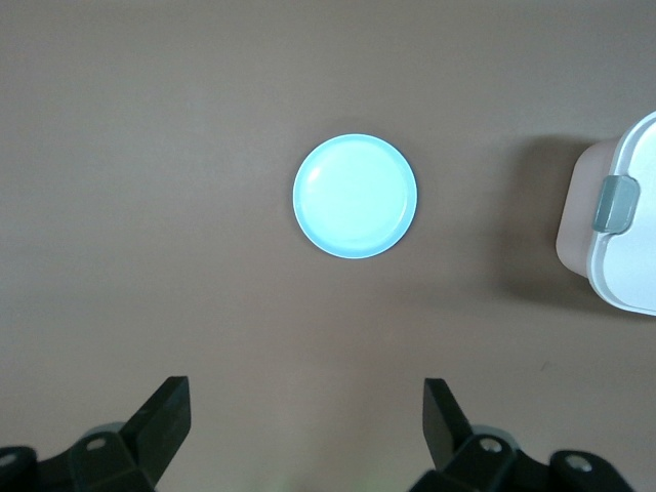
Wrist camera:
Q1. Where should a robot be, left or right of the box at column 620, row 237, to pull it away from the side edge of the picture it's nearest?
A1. left

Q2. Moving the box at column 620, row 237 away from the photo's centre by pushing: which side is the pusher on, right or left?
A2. left

